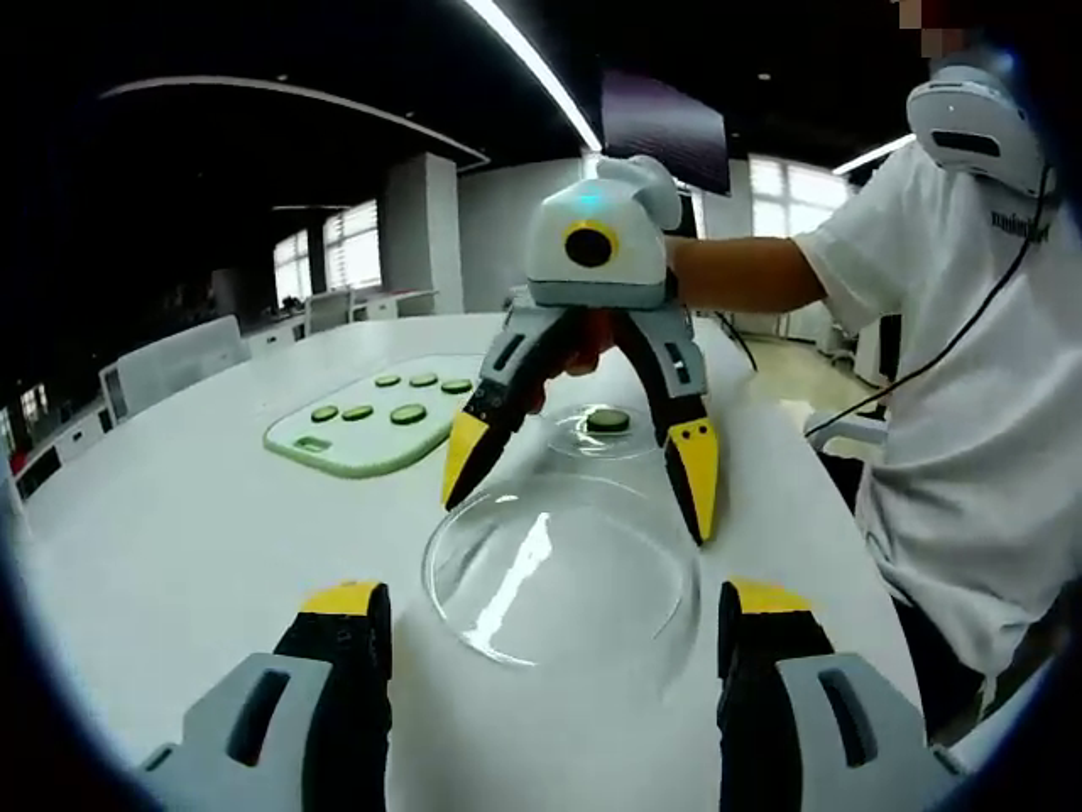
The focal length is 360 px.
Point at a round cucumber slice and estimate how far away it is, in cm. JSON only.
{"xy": [606, 422], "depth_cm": 25.8}
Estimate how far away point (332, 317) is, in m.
2.225
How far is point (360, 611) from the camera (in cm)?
7.5
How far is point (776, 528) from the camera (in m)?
0.147
